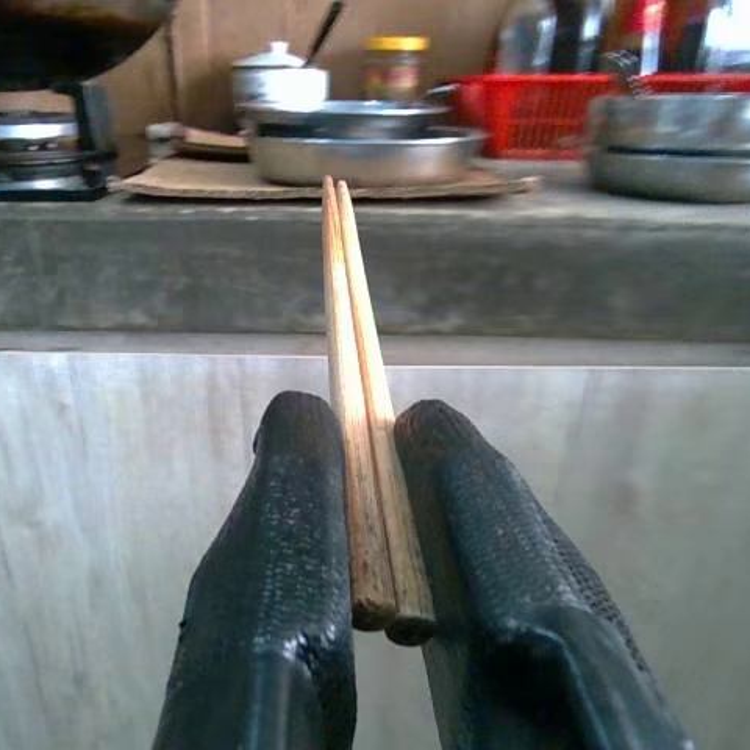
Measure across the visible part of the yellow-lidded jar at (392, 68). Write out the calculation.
Real size: about 7.0 cm
Edge pixels: (364, 68), (422, 68)
Size in pixels = 422 - 364 = 58 px
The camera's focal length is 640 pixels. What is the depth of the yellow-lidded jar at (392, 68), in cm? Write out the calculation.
Depth = focal length * real size / size in pixels = 640 * 7.0 / 58 = 77.2 cm
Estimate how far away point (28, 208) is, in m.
0.404
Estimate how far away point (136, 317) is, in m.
0.411
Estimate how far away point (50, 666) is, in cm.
56.6
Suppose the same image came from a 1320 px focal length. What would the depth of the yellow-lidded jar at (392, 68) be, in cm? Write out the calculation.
Depth = focal length * real size / size in pixels = 1320 * 7.0 / 58 = 159.3 cm
